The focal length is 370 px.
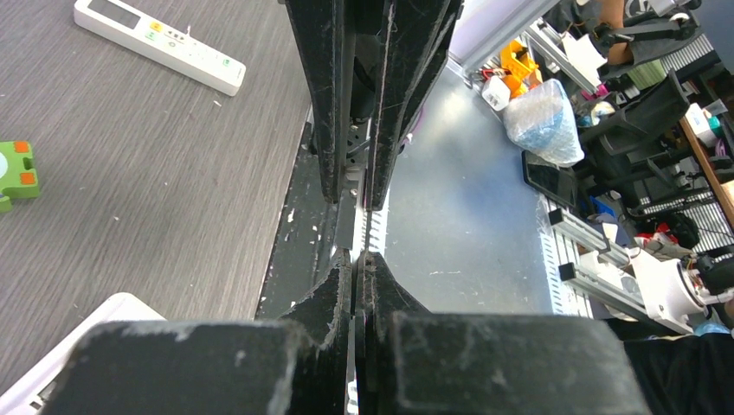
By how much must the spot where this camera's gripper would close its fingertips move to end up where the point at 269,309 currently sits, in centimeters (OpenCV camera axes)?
(-8.4, 7.3, 18.6)

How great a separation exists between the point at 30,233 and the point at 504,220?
0.587m

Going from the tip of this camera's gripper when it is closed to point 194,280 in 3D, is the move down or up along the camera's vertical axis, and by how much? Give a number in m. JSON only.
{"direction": "down", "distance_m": 0.041}

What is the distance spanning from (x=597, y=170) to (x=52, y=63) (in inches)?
124.05

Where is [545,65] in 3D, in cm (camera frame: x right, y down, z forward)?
(58.0, -46.5, 120.4)

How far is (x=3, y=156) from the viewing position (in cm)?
25.2

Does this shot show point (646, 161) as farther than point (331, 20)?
Yes

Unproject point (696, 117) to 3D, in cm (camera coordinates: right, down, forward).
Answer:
(202.3, -56.2, 227.2)

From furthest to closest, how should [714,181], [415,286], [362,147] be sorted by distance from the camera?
[714,181], [362,147], [415,286]

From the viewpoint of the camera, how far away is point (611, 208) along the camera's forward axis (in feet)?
9.876

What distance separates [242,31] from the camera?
45.5 centimetres

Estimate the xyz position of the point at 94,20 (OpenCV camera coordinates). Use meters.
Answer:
(-0.245, -0.169, 0.332)

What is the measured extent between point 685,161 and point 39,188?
336.8 centimetres

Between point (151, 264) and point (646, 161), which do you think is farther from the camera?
point (646, 161)

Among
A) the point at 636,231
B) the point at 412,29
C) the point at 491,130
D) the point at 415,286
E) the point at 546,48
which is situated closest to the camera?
the point at 412,29

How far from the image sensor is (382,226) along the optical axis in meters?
0.454

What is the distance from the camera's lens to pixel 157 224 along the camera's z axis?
1.014ft

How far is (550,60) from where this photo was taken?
1188 millimetres

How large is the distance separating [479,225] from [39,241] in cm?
51.3

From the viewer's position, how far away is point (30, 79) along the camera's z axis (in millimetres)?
298

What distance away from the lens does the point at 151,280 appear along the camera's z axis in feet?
0.951

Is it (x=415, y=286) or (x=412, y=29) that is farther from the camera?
(x=415, y=286)

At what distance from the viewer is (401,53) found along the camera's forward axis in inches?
4.45

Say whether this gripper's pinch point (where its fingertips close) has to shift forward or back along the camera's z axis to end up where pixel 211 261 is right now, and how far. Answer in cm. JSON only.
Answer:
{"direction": "forward", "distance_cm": 17.4}

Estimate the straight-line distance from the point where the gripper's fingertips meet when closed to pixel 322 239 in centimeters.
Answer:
25.3

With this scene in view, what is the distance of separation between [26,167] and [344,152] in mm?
267
